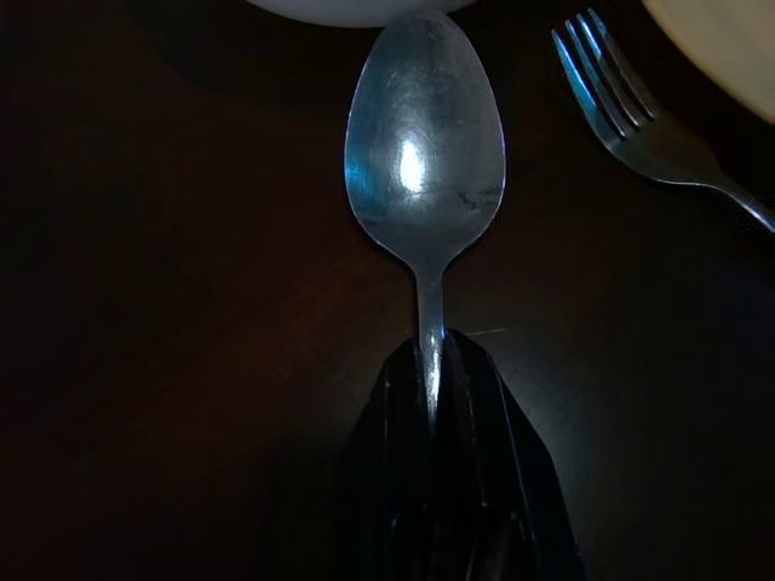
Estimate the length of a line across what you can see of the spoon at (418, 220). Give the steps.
True span: about 3.1 cm
Edge pixels: (357, 220), (492, 220)
Span in pixels = 492 - 357 = 135 px
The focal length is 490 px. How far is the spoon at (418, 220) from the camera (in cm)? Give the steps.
Depth = focal length * true span / span in pixels = 490 * 3.1 / 135 = 11.3 cm
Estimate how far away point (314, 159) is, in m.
0.128
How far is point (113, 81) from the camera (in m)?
0.139
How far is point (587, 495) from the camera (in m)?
0.103
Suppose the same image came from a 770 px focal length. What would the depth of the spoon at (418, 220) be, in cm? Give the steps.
Depth = focal length * true span / span in pixels = 770 * 3.1 / 135 = 17.7 cm
